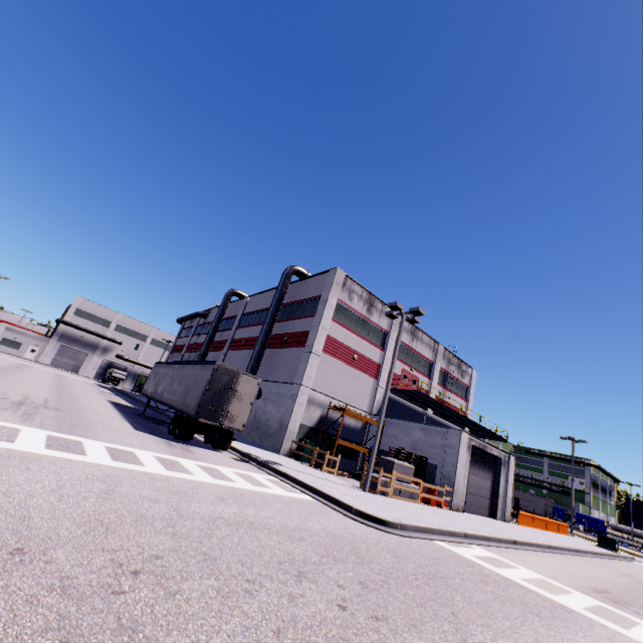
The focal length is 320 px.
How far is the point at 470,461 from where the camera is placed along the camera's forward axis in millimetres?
22156

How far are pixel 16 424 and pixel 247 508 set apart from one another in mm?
6824

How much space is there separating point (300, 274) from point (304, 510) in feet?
78.5

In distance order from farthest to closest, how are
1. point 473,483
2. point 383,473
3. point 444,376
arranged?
point 444,376 → point 473,483 → point 383,473

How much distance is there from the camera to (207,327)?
4678cm

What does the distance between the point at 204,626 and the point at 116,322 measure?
3266 inches

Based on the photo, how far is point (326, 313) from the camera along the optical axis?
25.3 m

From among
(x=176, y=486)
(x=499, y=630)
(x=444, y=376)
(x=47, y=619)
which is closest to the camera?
(x=47, y=619)

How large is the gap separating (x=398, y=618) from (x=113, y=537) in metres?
4.05

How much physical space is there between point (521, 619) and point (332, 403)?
19.5 metres

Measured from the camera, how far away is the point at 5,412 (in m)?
9.78

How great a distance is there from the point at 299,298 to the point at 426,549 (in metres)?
22.6

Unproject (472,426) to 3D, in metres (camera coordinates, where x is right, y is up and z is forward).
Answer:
(16.70, -11.59, 35.50)

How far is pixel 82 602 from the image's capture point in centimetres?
292

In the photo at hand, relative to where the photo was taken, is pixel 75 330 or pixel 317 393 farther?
pixel 75 330

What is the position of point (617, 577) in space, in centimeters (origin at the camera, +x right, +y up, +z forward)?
(1434, -1239, 1558)

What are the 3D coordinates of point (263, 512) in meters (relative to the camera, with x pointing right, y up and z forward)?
(-1.37, -4.54, 7.63)

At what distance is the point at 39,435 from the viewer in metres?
8.31

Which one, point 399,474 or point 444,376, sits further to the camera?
point 444,376

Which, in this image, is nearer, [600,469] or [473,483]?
[473,483]

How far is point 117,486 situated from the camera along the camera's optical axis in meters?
6.27

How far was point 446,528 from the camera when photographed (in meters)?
11.9

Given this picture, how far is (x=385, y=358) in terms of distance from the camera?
2939 centimetres
